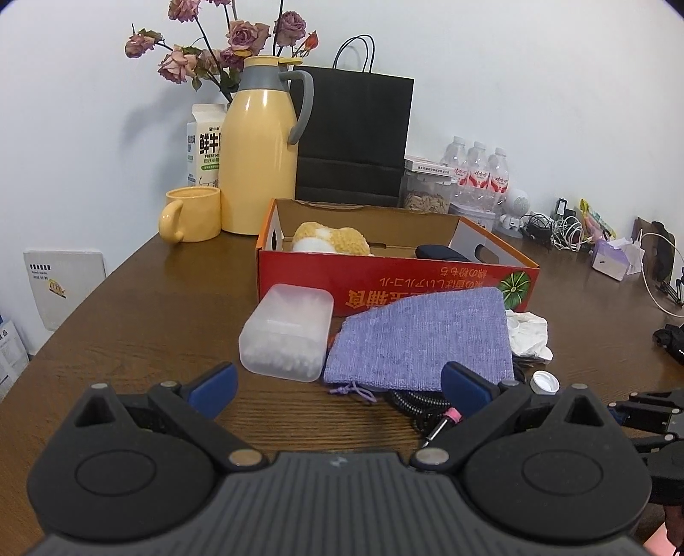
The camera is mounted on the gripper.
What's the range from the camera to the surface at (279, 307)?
Estimated at 0.263 meters.
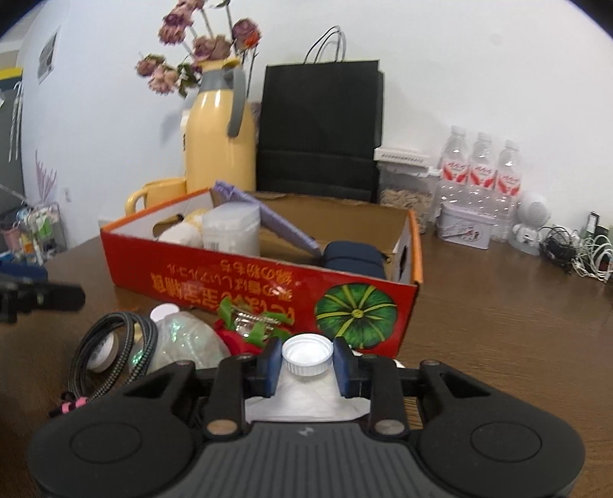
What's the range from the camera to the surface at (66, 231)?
Estimated at 1.282 meters.
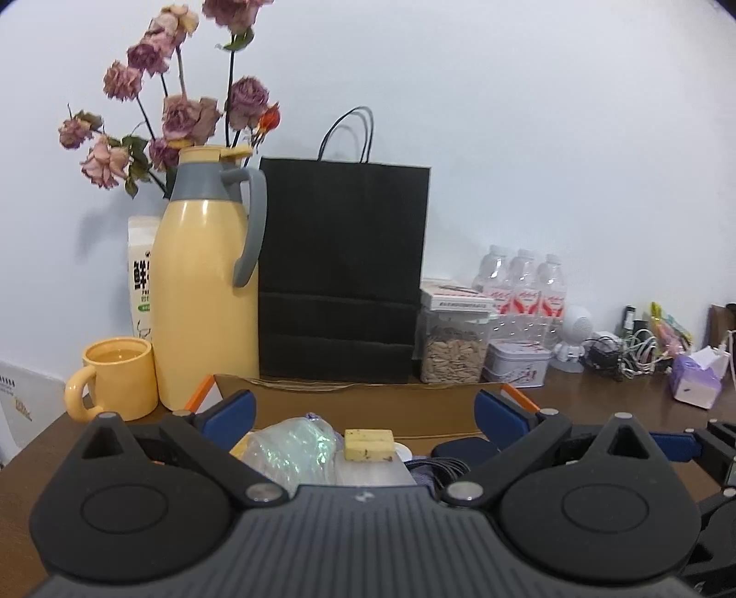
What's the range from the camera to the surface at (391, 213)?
Estimated at 0.481 meters.
